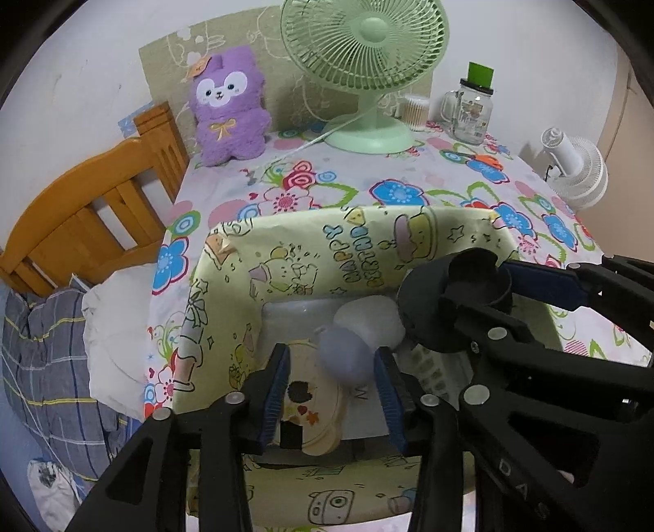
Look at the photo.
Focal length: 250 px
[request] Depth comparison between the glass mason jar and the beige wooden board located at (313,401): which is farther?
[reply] The glass mason jar lies farther out.
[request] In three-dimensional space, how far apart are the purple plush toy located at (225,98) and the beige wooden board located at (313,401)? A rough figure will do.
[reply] I'd say 17 inches.
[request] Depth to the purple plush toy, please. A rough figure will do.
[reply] 11 inches or so.
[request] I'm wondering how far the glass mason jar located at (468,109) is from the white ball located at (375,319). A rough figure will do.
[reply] They're about 19 inches apart.
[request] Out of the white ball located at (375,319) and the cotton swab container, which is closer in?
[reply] The white ball is closest.
